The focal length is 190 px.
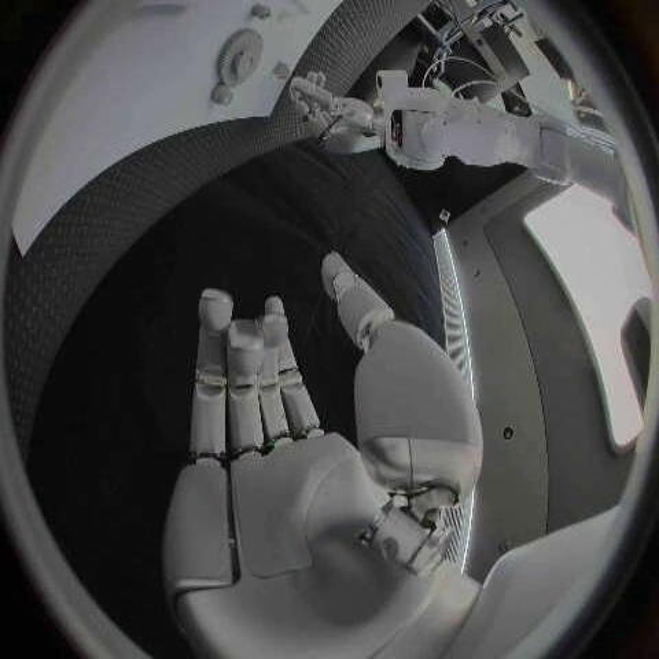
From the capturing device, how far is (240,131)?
0.736 feet

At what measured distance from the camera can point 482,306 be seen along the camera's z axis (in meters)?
1.734

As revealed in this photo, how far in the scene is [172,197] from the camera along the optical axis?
0.183 m

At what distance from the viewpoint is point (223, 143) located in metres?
0.209

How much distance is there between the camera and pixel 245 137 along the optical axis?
248 mm

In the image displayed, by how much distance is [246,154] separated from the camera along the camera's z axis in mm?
294
